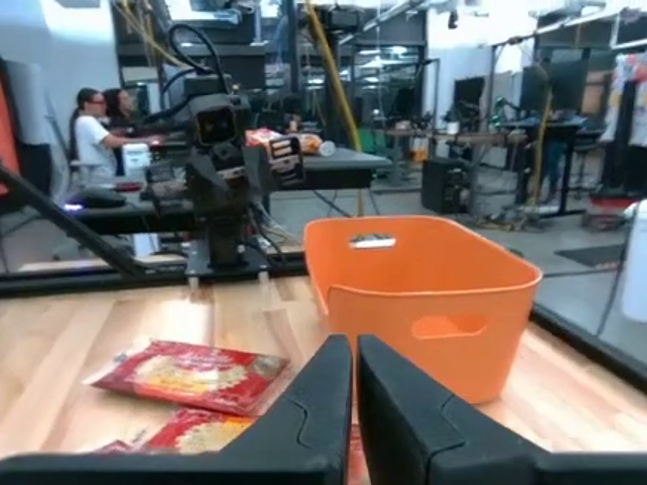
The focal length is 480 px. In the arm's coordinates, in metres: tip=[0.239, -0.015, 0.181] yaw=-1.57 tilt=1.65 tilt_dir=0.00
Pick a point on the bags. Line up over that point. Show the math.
Bags: pixel (189, 370)
Going straight down, the gripper lands: below the picture
Offset right in the picture ≈ -0.133 m
Offset up in the picture ≈ 0.328 m
Picture right, in the arm's axes = (cos(yaw), sin(yaw)) = (cos(-1.57), sin(-1.57)) = (0.001, -1.000)
Picture up, in the arm's axes = (-sin(yaw), cos(yaw)) = (1.000, 0.001)
Move = offset right × picture right + offset up × picture up = -0.133 × (0.001, -1.000) + 0.328 × (1.000, 0.001) = (0.328, 0.133) m
Target = tip + move = (0.239, -0.015) + (0.328, 0.133) = (0.567, 0.118) m
Distance to move = √(0.328² + 0.133²) = 0.354 m
Lined up before the move (within 0.02 m)? 0.354 ≥ 0.02, so no
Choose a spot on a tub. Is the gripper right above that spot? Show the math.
Tub: pixel (425, 297)
Going straight down, the gripper lands: below the picture
Offset right in the picture ≈ 0.074 m
Offset up in the picture ≈ 0.247 m
Picture right, in the arm's axes = (cos(yaw), sin(yaw)) = (cos(-1.57), sin(-1.57)) = (0.001, -1.000)
Picture up, in the arm's axes = (-sin(yaw), cos(yaw)) = (1.000, 0.001)
Move = offset right × picture right + offset up × picture up = 0.074 × (0.001, -1.000) + 0.247 × (1.000, 0.001) = (0.247, -0.074) m
Target = tip + move = (0.239, -0.015) + (0.247, -0.074) = (0.486, -0.089) m
Distance to move = √(0.247² + (-0.074)²) = 0.258 m
Lined up (within 0.02 m)? 0.258 ≥ 0.02, so no
